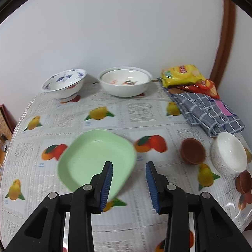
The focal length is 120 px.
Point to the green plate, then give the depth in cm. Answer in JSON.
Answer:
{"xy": [96, 156], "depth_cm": 24.7}

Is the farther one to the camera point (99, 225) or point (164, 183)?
point (99, 225)

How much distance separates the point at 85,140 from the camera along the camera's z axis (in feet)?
0.856

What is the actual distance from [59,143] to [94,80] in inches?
13.49

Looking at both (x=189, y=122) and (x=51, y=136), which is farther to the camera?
(x=189, y=122)

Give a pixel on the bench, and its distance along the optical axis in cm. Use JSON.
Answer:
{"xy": [146, 114], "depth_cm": 35.9}

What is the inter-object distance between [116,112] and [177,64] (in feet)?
1.362

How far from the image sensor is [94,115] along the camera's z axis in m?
0.342

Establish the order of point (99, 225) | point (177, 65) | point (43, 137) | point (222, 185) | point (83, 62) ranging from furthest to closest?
1. point (177, 65)
2. point (83, 62)
3. point (43, 137)
4. point (222, 185)
5. point (99, 225)

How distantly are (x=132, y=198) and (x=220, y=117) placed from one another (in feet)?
1.310

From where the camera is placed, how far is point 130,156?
8.56 inches

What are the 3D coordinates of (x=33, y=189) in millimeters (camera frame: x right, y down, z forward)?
(-220, 144, 186)

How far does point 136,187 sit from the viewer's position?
0.212m

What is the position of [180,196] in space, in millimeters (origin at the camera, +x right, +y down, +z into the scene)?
(36, 46, 62)

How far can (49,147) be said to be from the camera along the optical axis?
26.9cm

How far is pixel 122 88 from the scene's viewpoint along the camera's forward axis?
355 millimetres

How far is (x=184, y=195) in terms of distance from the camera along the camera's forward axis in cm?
6.2

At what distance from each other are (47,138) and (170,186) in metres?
0.341

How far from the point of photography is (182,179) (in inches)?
8.66
